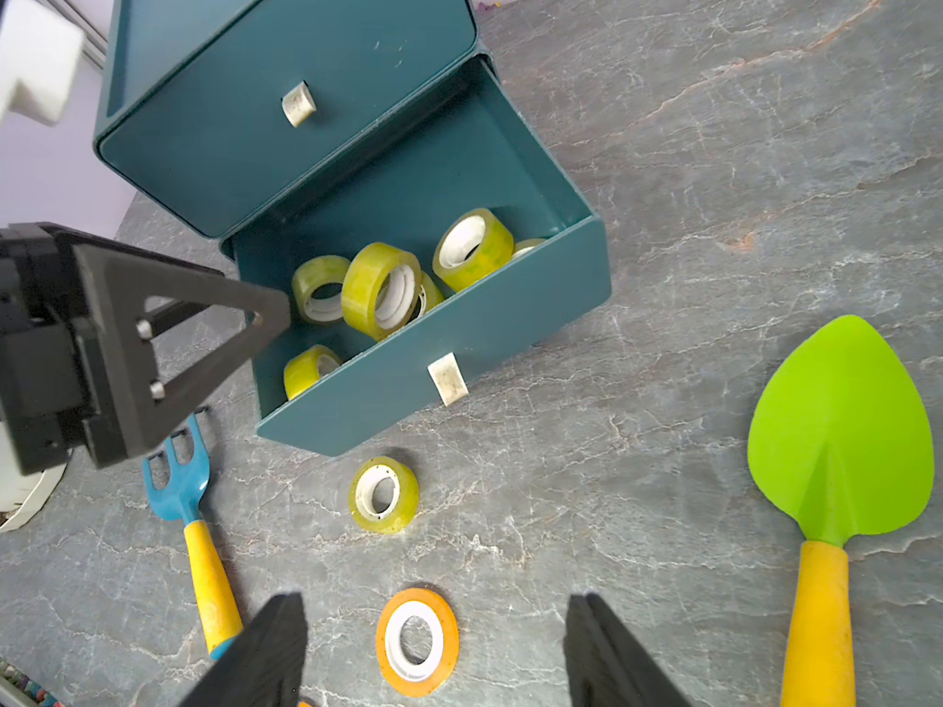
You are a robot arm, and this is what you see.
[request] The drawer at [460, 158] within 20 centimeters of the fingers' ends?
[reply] no
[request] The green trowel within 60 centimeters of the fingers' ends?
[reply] yes
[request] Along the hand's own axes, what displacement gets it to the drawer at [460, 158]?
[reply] right: 1.8 centimeters, up: 6.4 centimeters and forward: 25.7 centimeters
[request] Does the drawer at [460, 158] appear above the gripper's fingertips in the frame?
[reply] yes
